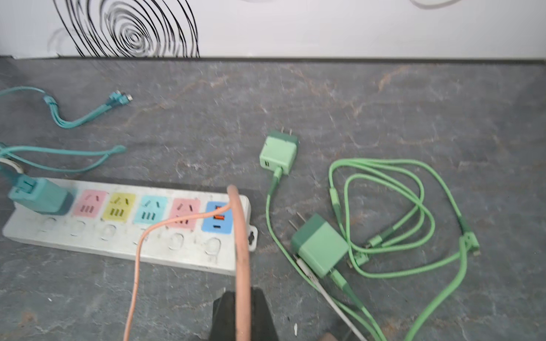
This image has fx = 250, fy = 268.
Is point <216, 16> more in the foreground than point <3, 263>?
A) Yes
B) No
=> B)
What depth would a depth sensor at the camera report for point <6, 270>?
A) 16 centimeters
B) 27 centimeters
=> B)
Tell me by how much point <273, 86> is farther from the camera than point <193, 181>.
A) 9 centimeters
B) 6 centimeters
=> A)
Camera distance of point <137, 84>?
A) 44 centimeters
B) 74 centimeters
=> A)
